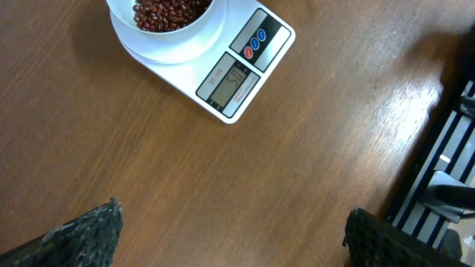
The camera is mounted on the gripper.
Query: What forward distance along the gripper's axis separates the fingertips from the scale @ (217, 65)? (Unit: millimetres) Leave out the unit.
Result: 239
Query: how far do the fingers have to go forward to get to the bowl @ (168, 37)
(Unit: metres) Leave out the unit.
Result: 0.201
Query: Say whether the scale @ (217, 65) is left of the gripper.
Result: yes
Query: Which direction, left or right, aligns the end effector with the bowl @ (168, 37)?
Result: left
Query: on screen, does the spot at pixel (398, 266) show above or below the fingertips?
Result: below
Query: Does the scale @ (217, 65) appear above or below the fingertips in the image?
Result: above
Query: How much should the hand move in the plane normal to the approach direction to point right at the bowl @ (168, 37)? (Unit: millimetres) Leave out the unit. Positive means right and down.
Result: -73, -52
